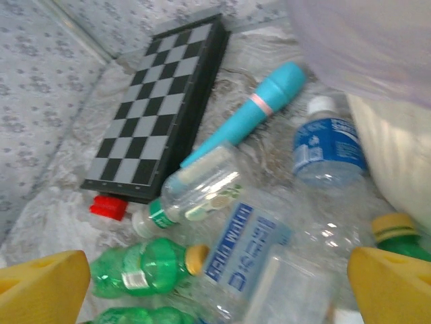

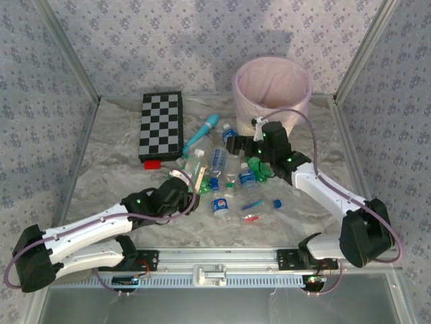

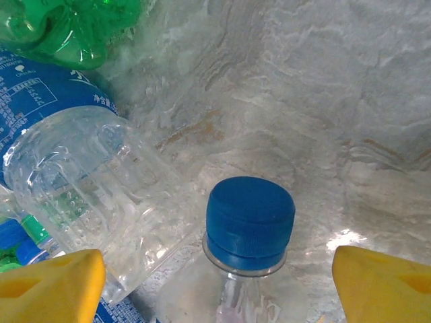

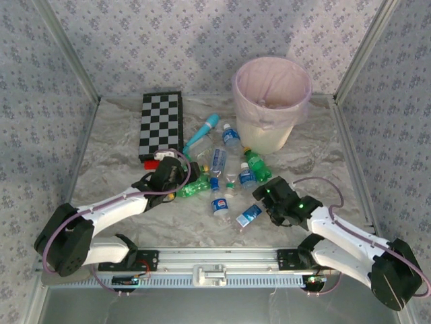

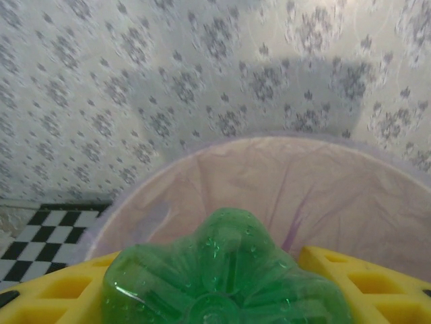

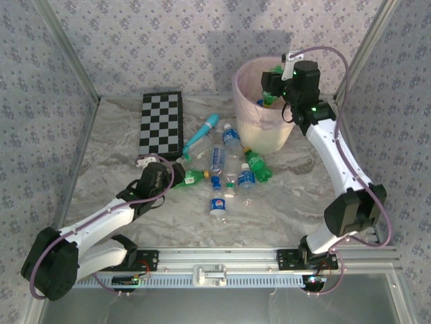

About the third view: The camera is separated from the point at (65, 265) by 77 millimetres.
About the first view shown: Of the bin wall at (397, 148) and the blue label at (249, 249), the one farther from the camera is the blue label.
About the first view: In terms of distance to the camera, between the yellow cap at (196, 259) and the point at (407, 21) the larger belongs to the yellow cap at (196, 259).
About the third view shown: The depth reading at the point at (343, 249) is 88 millimetres.
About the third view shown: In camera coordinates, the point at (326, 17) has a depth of 86 millimetres.
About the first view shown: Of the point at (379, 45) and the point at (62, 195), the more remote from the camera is the point at (62, 195).
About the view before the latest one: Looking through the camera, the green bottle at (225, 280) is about 63 millimetres away.
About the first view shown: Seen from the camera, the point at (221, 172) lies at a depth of 291 millimetres.
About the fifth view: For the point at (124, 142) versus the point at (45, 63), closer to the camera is the point at (45, 63).
